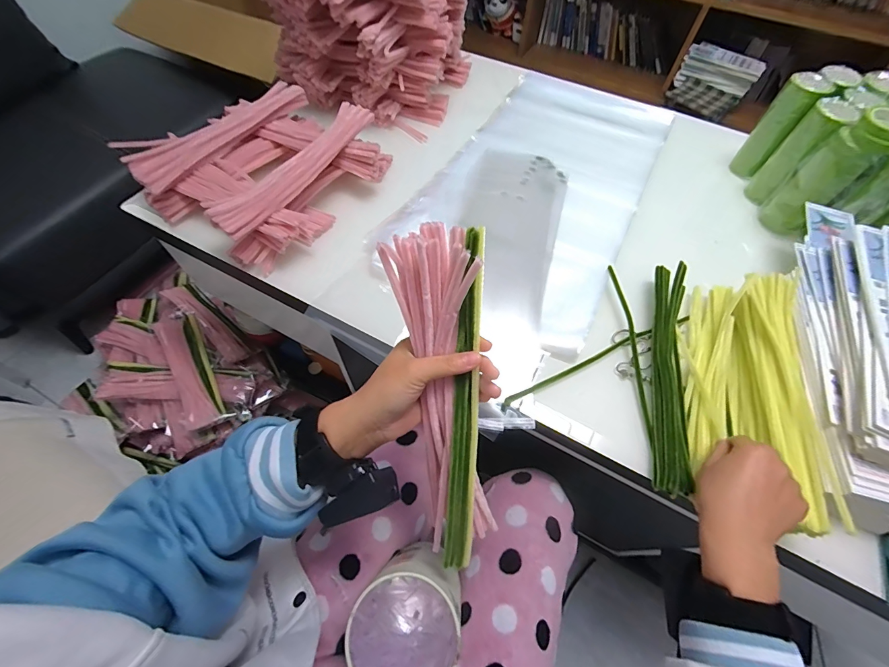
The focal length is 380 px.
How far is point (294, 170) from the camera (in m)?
0.54
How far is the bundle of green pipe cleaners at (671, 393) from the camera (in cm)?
45.6
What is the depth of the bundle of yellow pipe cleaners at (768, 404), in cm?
43.8
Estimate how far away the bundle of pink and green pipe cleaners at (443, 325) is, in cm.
32.0
